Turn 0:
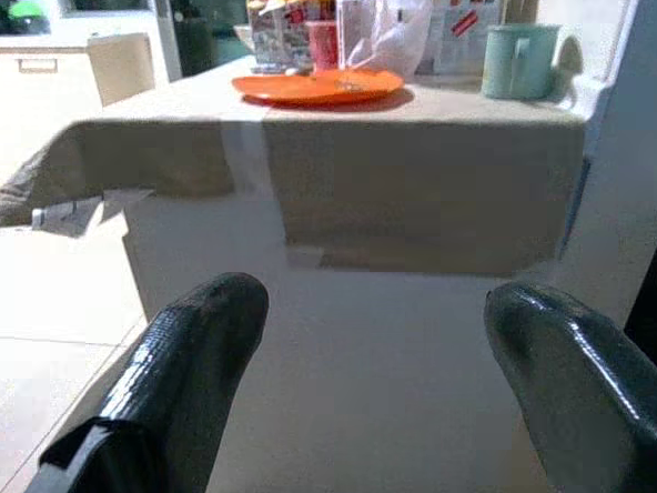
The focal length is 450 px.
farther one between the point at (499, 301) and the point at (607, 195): The point at (607, 195)
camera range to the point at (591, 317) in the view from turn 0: 7.3 cm
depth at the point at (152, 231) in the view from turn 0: 54.3 cm
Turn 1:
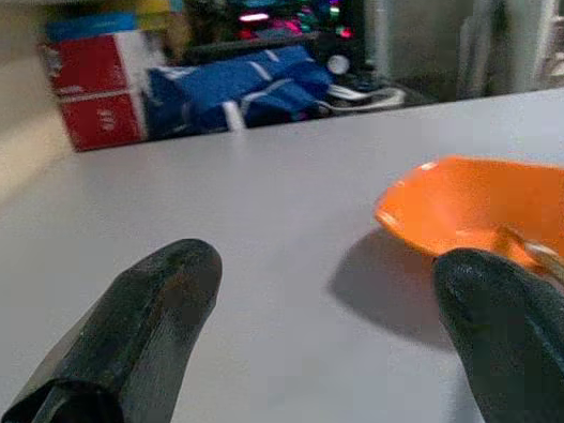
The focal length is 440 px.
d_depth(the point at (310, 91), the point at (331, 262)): 52.6 cm
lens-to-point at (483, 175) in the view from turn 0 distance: 45.1 cm
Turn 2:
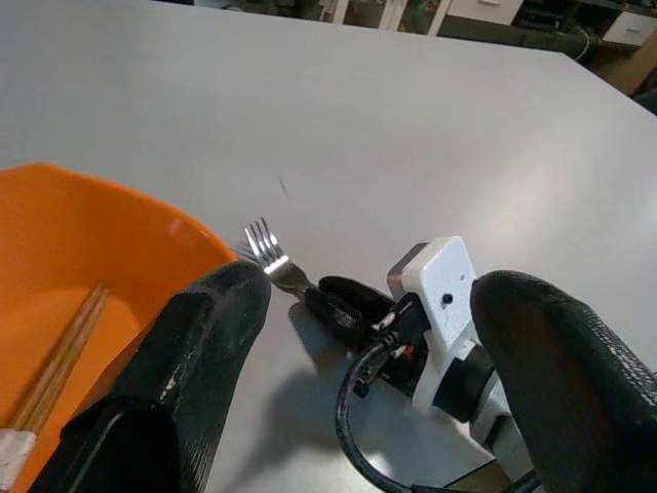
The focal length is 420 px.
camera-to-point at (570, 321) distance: 7.1 cm
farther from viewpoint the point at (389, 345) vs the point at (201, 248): The point at (201, 248)
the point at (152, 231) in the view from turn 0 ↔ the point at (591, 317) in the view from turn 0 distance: 53.5 cm
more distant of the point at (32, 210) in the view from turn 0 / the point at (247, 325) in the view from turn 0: The point at (32, 210) in the view from turn 0
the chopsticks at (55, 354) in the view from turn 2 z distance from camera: 23.1 cm
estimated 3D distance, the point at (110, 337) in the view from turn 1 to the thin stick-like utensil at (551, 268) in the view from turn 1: 29.0 cm
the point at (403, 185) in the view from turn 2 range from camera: 44.2 cm
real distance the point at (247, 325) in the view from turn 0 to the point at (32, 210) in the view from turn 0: 50.4 cm
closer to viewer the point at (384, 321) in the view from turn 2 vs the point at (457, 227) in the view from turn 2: The point at (384, 321) in the view from turn 2
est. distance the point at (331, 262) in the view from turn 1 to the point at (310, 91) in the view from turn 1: 60.1 cm
